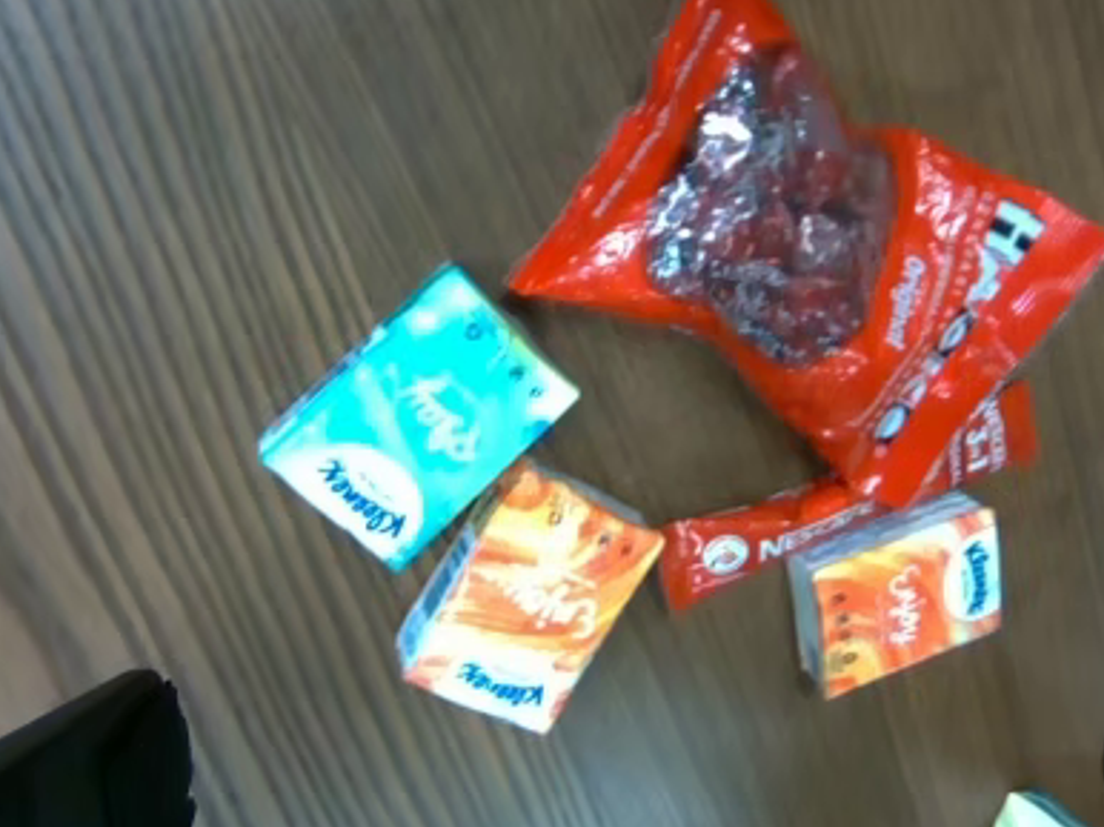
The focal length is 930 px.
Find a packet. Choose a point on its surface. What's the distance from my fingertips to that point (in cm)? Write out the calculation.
Where the fingertips would meet: at (639, 722), depth ≈ 9.5 cm
Packet: at (553, 550), depth ≈ 27.6 cm
Ahead = object depth − fingertip depth = 27.6 − 9.5 = 18.1 cm
Right of the fingertips ≈ -2.7 cm
Down from the fingertips ≈ 1.3 cm
Total distance = √(ahead² + right² + down²) = √(18.1² + (-2.7)² + 1.3²) = 18.3 cm
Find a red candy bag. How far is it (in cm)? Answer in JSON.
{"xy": [790, 233], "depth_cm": 26.6}
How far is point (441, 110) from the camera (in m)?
0.263
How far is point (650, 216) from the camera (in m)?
0.253
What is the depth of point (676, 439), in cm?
31.1
